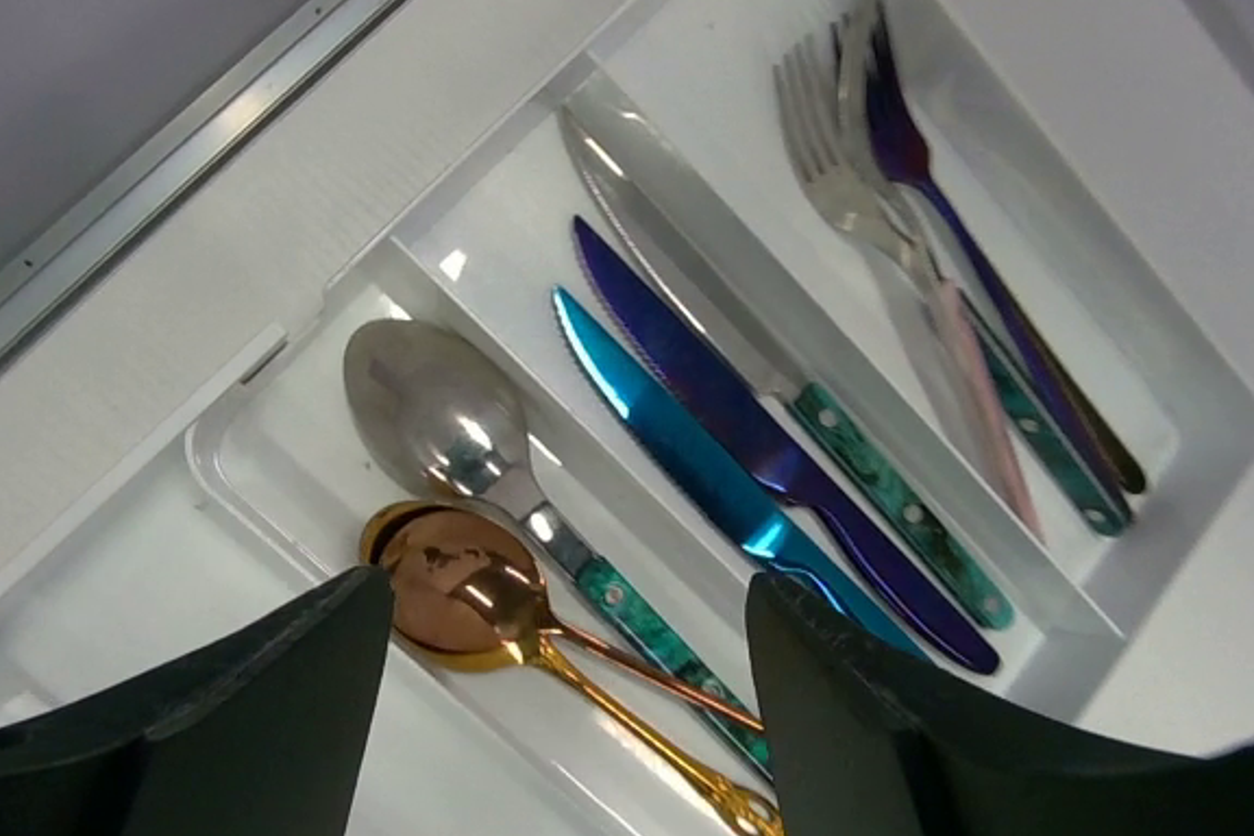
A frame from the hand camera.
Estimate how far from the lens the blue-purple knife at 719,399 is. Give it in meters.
Its depth is about 0.276m.
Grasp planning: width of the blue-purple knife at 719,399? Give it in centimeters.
That'd be about 1.8cm.
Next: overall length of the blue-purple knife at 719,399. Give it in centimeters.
I'd say 19.7cm.
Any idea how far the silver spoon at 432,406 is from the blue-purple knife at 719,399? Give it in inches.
3.6in
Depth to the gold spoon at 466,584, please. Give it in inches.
Looks like 9.2in.
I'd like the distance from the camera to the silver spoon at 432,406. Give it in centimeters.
Maybe 24.9cm.
